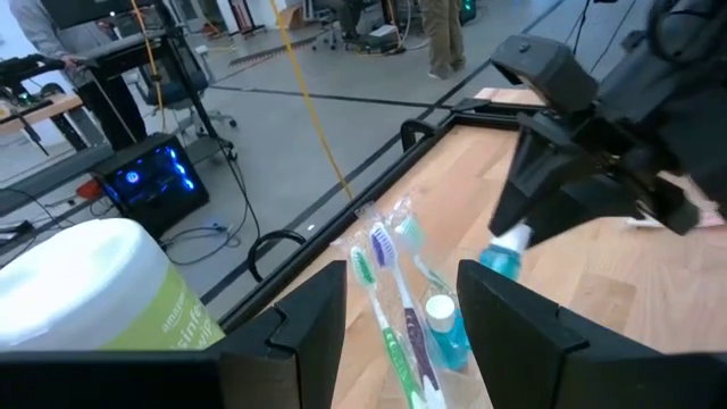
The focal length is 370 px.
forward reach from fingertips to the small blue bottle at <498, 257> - 119 millimeters
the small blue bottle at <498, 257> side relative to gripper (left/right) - right
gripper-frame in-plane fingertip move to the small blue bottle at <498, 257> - right 76 millimeters / down 57 millimeters
